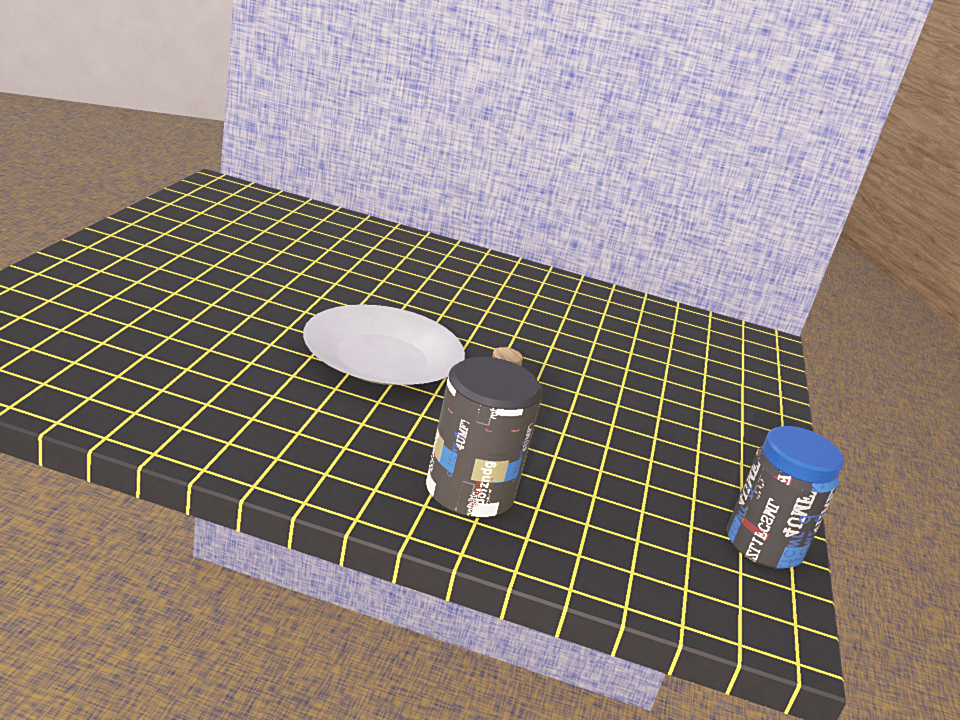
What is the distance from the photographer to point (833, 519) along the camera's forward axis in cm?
227.1

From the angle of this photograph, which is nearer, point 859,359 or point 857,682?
point 857,682

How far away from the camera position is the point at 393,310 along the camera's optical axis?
3.338ft

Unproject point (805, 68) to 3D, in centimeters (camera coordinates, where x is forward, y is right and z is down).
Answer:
(115.9, 39.0, -34.9)

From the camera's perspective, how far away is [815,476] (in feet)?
2.426

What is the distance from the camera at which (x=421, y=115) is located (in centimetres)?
129.9

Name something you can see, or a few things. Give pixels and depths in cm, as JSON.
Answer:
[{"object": "can", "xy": [483, 436], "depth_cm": 72.6}]

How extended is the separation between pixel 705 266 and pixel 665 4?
0.337 m

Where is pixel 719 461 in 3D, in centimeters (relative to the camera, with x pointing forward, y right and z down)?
(91.7, 22.7, 9.6)

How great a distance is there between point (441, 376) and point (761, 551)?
0.327 m

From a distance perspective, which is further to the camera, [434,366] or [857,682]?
[857,682]

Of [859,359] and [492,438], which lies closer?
[492,438]

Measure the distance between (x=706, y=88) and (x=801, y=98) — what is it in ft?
0.373

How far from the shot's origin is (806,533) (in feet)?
2.513

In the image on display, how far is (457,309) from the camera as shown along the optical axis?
109.6 cm

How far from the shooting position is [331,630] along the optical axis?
1.656m

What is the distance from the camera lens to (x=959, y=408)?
2953mm

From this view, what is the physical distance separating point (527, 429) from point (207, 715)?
38.32 inches
